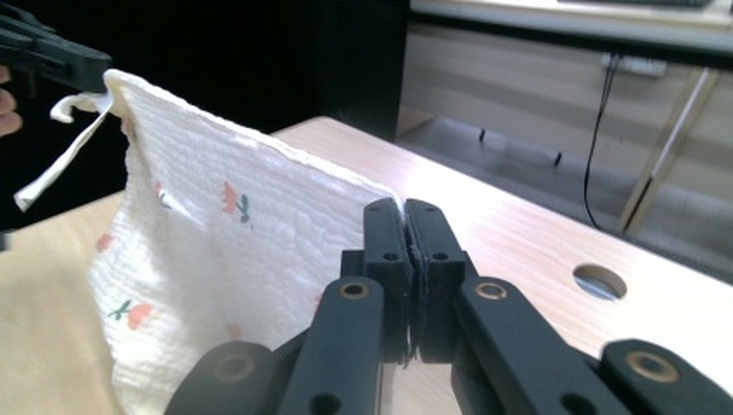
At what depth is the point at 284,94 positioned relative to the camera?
1085mm

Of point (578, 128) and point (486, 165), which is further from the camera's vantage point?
point (486, 165)

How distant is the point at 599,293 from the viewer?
376 millimetres

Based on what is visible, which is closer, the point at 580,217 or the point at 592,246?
the point at 592,246

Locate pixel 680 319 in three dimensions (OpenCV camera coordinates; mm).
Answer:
(294, 105, 348)

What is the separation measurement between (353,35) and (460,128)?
4.155ft

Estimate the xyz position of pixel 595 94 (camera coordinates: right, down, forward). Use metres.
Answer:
(0.814, -0.400, 1.322)

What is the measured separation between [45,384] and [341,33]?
1048mm

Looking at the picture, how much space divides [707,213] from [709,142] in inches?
20.26

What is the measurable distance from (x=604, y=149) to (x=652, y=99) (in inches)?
8.81

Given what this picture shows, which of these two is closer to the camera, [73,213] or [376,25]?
[73,213]

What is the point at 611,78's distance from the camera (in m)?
1.260

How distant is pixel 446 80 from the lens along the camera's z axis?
1.716 meters

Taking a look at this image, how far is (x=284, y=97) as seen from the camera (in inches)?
42.98

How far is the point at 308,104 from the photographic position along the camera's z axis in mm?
1163

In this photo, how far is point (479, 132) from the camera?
2.198 metres

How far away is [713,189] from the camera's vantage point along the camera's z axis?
3.988 feet
